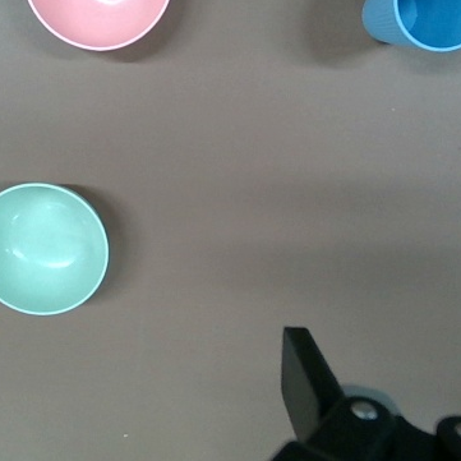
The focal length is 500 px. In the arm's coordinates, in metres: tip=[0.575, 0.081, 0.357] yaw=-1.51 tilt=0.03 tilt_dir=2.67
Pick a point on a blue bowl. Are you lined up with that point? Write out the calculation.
Blue bowl: pixel (38, 244)
Spot straight below the gripper: (165, 167)
Gap right in the picture ~ -0.136 m
Gap up in the picture ~ -0.081 m
Picture right, in the arm's axes = (cos(yaw), sin(yaw)) = (cos(-1.51), sin(-1.51)) = (0.061, -0.998)
Picture up, in the arm's axes = (-sin(yaw), cos(yaw)) = (0.998, 0.061)
Move = gap right * picture right + gap up * picture up = -0.136 * (0.061, -0.998) + (-0.081) * (0.998, 0.061) = (-0.089, 0.131) m
Goal = tip + move = (0.575, 0.081) + (-0.089, 0.131) = (0.486, 0.212) m
Distance to move = sqrt((-0.089)**2 + 0.131**2) = 0.158 m
Lined up (within 0.02 m)? 0.158 >= 0.02, so no
